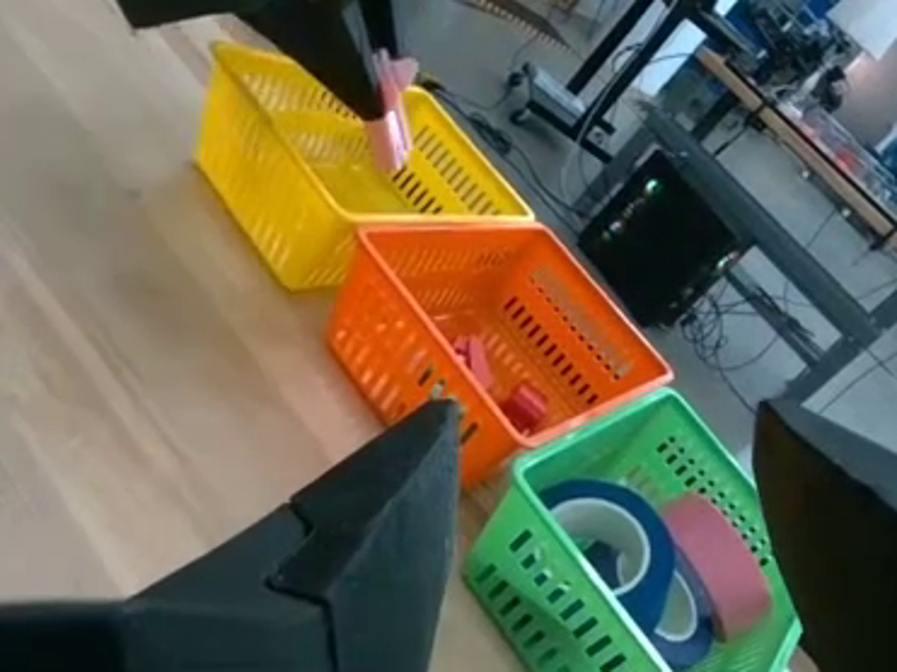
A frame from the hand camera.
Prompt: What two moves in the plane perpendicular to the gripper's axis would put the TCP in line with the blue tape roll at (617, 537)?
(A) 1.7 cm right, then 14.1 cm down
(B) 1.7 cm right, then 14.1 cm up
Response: A

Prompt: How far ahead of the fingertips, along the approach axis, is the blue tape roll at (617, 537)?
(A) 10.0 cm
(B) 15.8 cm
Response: B

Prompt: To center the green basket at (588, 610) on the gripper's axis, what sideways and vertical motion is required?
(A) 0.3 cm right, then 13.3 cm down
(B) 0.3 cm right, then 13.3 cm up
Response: A

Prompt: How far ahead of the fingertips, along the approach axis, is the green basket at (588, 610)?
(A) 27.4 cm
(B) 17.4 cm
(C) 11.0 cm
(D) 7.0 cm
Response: C

